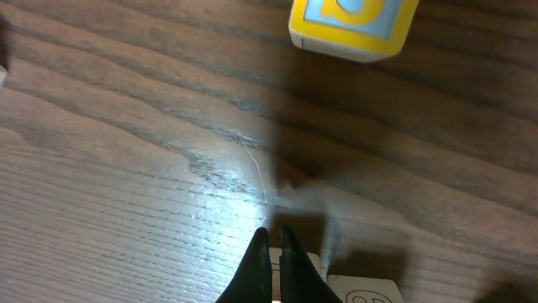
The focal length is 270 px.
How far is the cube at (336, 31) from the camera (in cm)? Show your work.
Physical span ≈ 3.0 cm
Edges: (289, 31), (408, 31)
Span in pixels = 408 − 289 = 119 px
Distance = focal length × physical span / span in pixels = 270 × 3.0 / 119 = 6.8 cm
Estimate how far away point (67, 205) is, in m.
0.132
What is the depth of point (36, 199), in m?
0.134
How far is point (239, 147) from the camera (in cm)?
11.3
